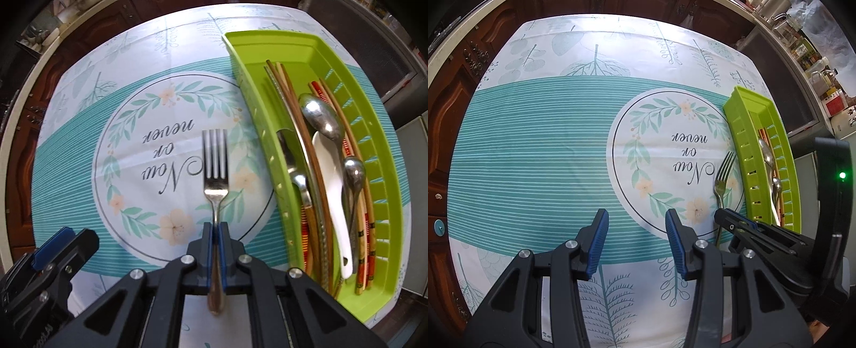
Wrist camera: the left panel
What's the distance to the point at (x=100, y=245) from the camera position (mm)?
Looks like 140 mm.

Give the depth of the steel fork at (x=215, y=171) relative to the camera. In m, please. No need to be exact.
I'd estimate 0.13 m.

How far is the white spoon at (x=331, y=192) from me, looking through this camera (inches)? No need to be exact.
The depth is 4 in.

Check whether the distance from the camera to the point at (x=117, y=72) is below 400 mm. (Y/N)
Y.

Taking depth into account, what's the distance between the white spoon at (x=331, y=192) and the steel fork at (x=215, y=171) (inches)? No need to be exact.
Roughly 4 in.

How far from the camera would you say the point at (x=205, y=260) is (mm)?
That's 80 mm.

